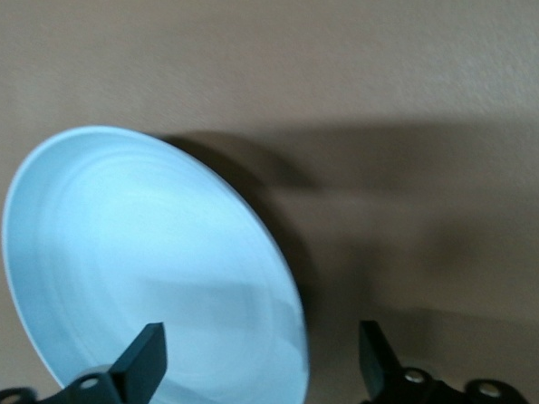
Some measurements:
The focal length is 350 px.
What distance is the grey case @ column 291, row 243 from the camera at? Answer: I'd need a view that shows the grey case, and this one doesn't.
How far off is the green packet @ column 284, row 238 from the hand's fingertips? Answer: I can't answer that: there isn't a green packet in the photo.
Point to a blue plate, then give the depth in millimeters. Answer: column 148, row 265, 204 mm
